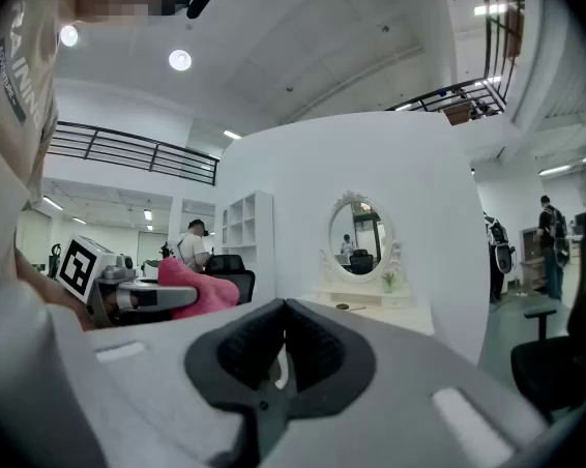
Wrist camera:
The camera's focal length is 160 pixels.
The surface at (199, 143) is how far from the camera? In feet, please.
11.8 feet.
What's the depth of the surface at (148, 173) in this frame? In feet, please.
8.0 feet.
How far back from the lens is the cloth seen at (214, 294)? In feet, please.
0.7 feet.
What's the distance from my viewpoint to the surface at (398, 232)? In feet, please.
3.4 feet.
